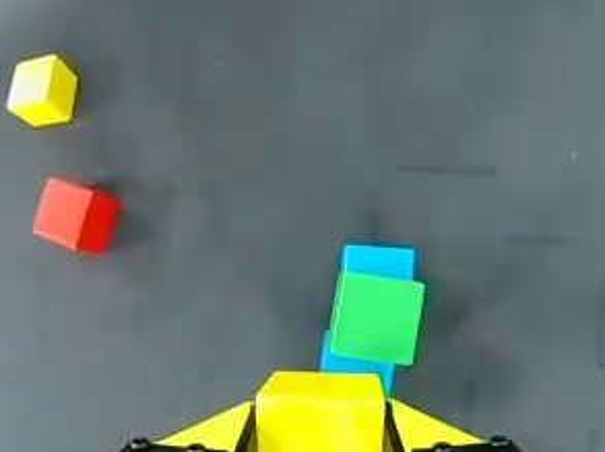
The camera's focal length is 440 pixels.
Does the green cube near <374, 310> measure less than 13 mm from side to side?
no

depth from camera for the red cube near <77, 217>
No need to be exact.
18 cm

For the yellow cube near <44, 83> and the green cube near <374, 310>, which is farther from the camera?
the yellow cube

